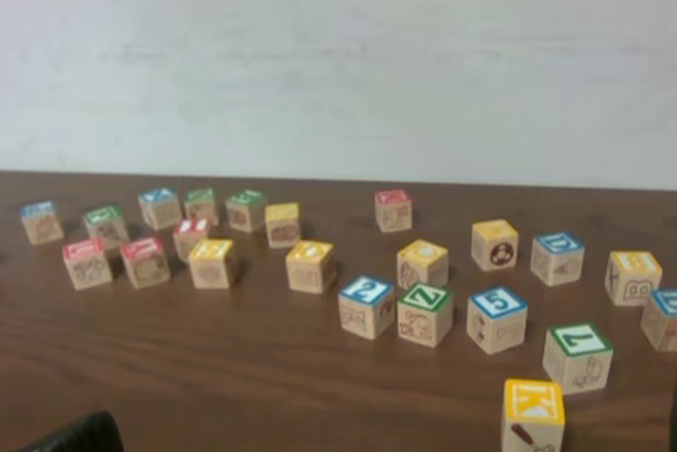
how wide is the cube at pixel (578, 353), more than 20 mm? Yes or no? Yes
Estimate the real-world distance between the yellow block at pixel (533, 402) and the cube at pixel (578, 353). About 52 mm
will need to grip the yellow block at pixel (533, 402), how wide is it About 30 mm
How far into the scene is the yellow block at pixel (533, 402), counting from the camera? About 292 mm
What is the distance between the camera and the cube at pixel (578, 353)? About 324 mm
